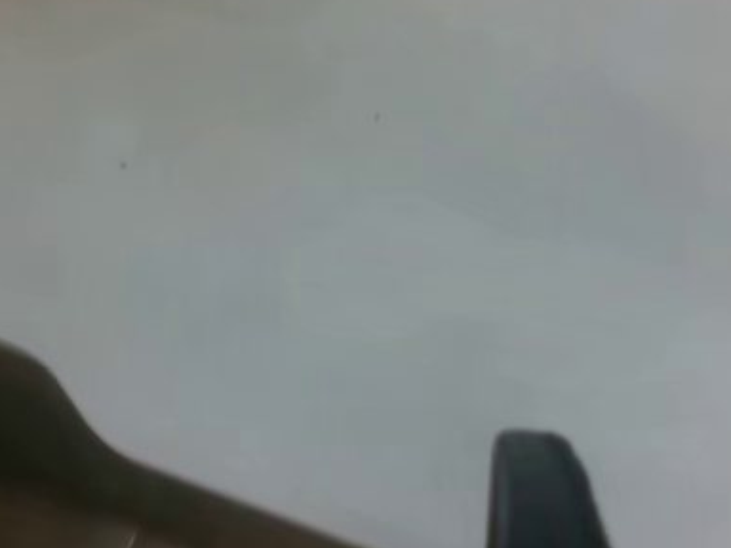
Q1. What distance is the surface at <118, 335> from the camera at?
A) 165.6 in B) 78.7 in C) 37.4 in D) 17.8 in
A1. D) 17.8 in

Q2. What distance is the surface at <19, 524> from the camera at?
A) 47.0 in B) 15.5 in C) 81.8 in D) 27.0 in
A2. A) 47.0 in

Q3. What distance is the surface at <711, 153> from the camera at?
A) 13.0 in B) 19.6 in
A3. B) 19.6 in

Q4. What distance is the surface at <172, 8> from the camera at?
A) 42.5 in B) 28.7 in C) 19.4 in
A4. C) 19.4 in

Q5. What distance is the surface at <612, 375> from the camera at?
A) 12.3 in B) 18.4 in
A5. B) 18.4 in

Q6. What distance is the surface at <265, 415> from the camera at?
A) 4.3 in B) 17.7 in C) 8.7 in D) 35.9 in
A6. B) 17.7 in

